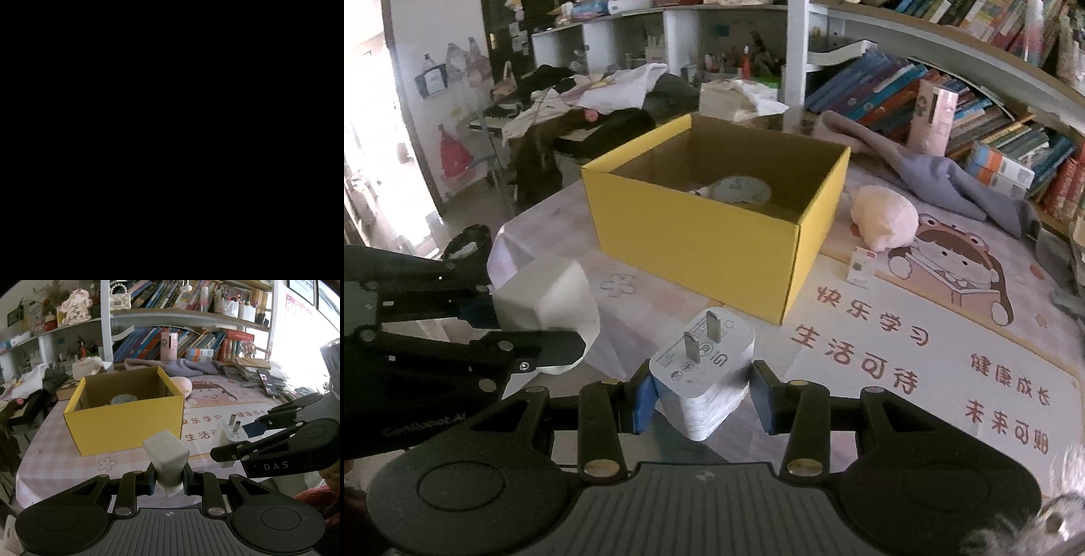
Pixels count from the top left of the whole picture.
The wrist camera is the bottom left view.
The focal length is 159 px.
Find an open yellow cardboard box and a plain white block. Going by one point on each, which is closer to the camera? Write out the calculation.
Open yellow cardboard box: at (127, 420), depth ≈ 30.5 cm
Plain white block: at (167, 453), depth ≈ 12.4 cm
Depths: 12.4 < 30.5
Closer to the camera: plain white block
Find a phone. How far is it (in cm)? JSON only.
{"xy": [267, 381], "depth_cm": 64.5}
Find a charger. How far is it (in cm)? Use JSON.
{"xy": [229, 436], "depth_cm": 16.7}
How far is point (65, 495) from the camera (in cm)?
6.3
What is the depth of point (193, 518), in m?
0.056
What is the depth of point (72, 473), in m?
0.285
